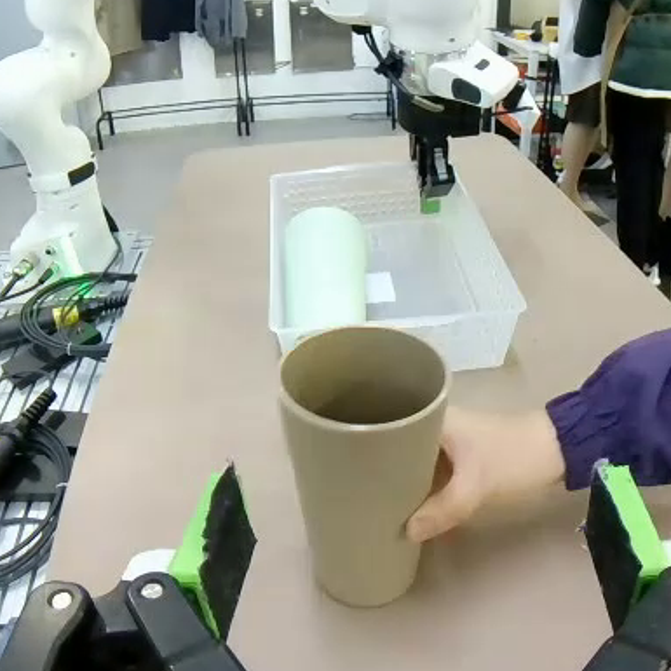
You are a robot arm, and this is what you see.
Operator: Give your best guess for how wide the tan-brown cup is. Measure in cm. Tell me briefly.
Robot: Something like 7.5 centimetres.
